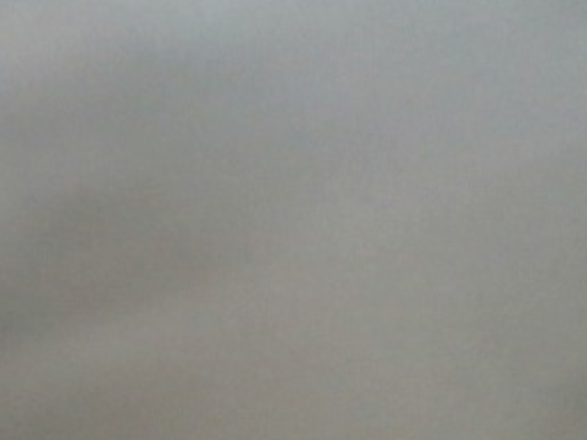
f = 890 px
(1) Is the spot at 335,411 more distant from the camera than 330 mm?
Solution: Yep.
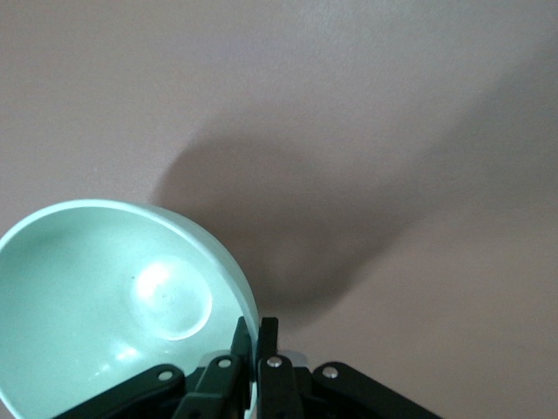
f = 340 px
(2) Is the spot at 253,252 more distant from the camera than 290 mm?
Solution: Nope.
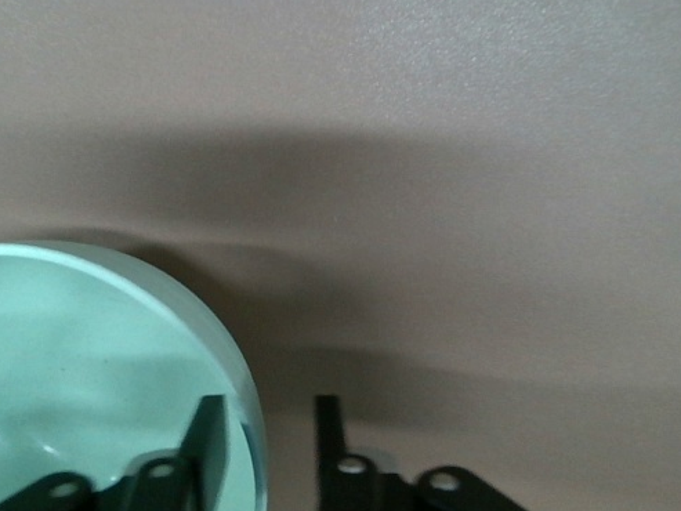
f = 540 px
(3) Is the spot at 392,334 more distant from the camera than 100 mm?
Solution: Yep.
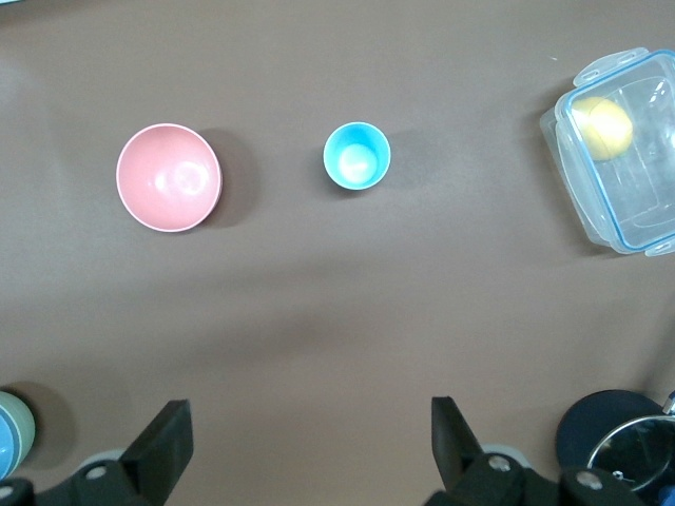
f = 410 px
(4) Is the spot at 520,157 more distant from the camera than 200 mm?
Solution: Yep.
